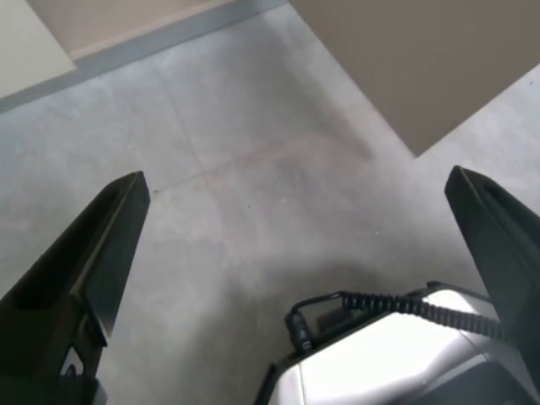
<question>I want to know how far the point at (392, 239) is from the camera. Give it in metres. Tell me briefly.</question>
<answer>The camera sees the point at (392, 239) at a depth of 0.745 metres.</answer>
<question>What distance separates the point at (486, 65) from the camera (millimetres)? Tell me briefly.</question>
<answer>The point at (486, 65) sits 430 millimetres from the camera.</answer>
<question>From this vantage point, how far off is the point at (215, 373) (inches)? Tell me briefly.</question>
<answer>The depth of the point at (215, 373) is 26.8 inches.</answer>
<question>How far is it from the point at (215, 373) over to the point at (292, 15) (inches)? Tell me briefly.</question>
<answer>The point at (292, 15) lies at a distance from the point at (215, 373) of about 28.2 inches.</answer>
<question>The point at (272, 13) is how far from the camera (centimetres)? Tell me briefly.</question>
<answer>The camera is separated from the point at (272, 13) by 84.6 centimetres.</answer>
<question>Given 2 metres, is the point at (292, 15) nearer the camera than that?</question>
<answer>Yes.</answer>
